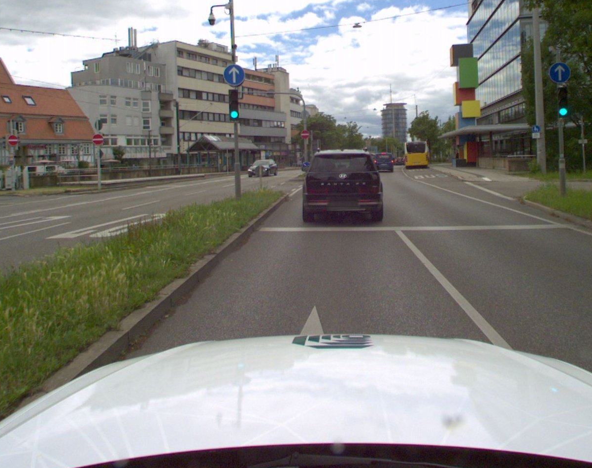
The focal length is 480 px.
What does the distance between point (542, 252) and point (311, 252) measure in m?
3.60

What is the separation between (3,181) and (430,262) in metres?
33.8

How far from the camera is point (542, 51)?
28877mm

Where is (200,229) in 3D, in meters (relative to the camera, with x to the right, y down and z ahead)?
(-1.58, -0.12, 8.27)

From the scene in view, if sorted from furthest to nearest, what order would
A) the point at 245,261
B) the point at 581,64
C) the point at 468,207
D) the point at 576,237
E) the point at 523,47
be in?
1. the point at 523,47
2. the point at 581,64
3. the point at 468,207
4. the point at 576,237
5. the point at 245,261

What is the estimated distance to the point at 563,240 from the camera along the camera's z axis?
8.18 meters

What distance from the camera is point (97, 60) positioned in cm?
7409

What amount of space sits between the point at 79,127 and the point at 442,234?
2400 inches

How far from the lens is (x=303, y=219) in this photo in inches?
429

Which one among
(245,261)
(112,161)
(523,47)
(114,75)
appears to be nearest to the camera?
(245,261)

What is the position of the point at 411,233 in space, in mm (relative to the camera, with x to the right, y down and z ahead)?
(2289, -35, 9366)

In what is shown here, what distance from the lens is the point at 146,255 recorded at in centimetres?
633

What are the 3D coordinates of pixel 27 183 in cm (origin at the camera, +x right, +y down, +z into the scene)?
(-1783, -351, 3313)

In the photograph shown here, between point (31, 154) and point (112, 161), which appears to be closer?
point (31, 154)

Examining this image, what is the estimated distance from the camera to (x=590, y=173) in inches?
921

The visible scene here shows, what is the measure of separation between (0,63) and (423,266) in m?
80.4

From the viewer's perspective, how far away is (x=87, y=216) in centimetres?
1395

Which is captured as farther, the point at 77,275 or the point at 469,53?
the point at 469,53

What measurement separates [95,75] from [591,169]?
72.6 metres

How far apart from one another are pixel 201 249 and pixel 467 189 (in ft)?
52.8

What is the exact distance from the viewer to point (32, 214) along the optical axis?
15547mm

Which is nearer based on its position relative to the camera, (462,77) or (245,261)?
(245,261)

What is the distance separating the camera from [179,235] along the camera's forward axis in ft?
25.2
